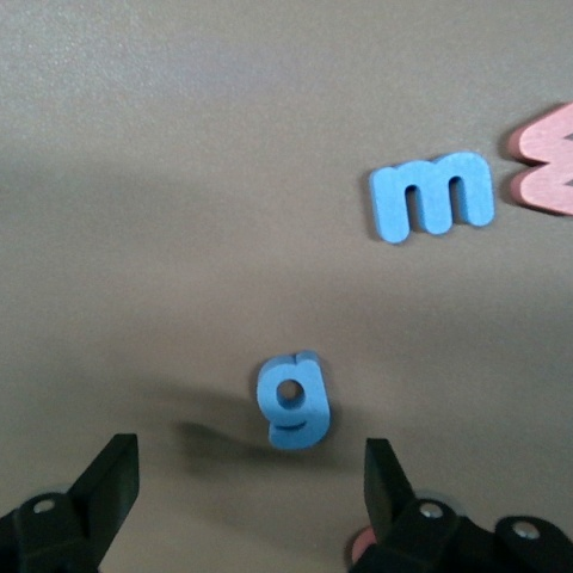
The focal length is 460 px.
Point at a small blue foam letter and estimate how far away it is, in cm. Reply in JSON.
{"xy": [299, 420], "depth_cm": 16.1}
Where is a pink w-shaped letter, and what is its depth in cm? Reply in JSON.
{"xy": [541, 142], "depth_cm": 14.0}
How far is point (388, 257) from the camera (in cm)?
15.5
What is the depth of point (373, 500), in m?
0.141
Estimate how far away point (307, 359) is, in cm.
15.7
